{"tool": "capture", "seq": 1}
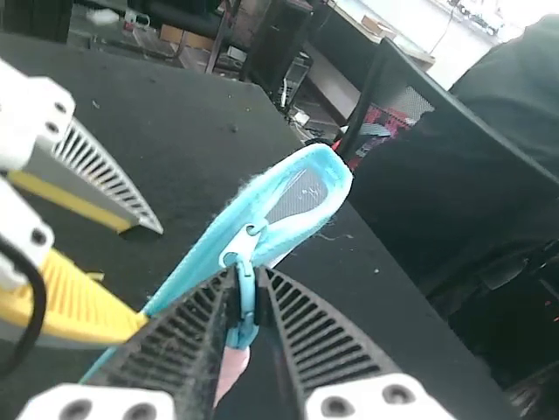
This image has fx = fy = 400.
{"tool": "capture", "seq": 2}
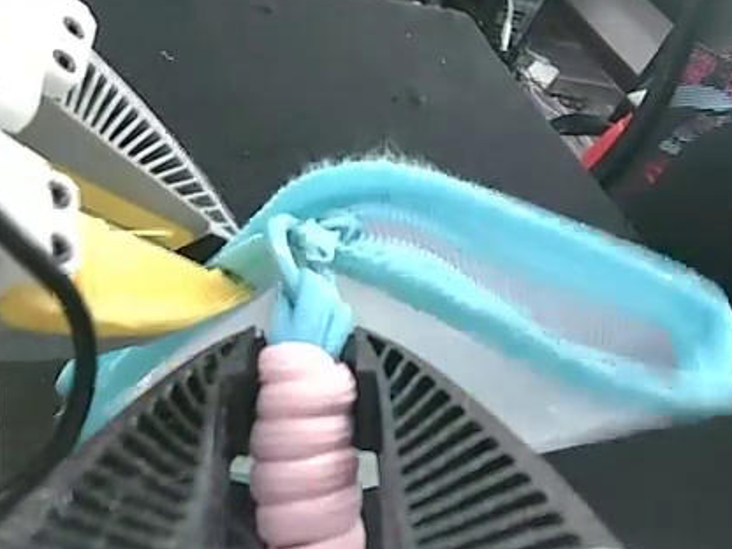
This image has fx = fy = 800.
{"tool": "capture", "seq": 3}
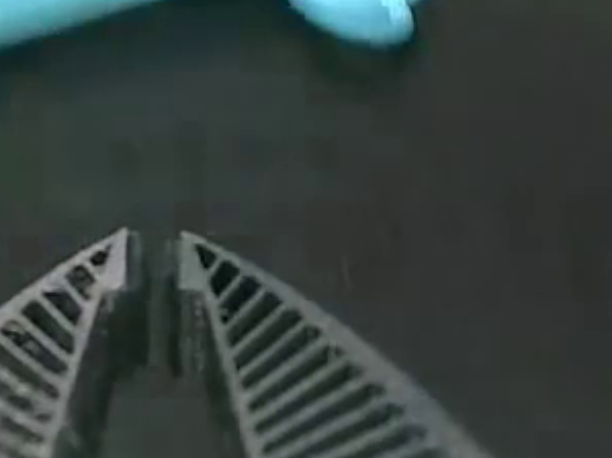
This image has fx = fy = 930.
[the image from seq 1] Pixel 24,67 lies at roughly 0.49 m from the camera.
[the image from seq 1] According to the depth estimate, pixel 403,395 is 0.08 m from the camera.
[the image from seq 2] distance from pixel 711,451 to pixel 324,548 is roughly 0.40 m
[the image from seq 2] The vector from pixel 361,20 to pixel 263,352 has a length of 0.56 m.
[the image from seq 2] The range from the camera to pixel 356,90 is 0.57 m.
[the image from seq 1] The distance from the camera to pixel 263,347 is 0.35 m.
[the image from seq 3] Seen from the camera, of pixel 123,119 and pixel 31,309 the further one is pixel 123,119.
